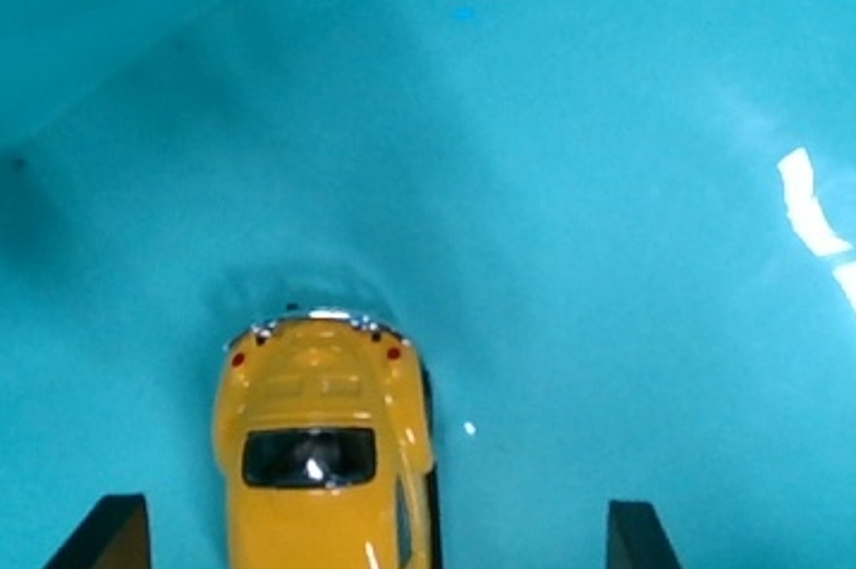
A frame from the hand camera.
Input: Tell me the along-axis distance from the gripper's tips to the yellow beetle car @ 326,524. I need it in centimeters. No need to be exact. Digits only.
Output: 2
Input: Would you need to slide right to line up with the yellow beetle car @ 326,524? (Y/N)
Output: N
